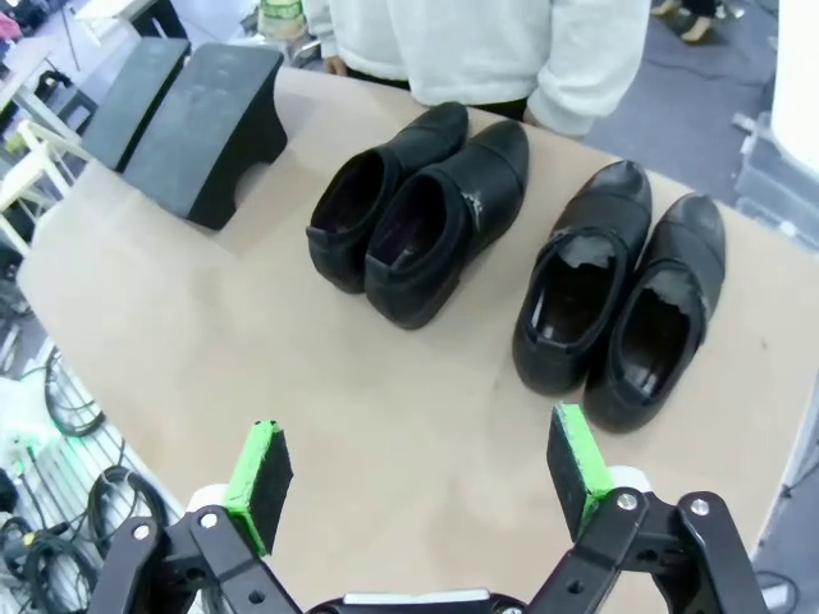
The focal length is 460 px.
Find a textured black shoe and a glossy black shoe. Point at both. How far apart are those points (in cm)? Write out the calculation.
Textured black shoe: at (462, 201), depth: about 40.5 cm
Glossy black shoe: at (660, 325), depth: about 37.8 cm
Gap in the image plane: about 21.1 cm
Depth gap = 40.5 - 37.8 = 2.7 cm
Distance = sqrt(gap in the image plane^2 + depth gap^2) = sqrt(21.1^2 + 2.7^2) = 21.3 cm
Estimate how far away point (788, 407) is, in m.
0.34
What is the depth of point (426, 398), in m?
0.43
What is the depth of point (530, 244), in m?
0.47
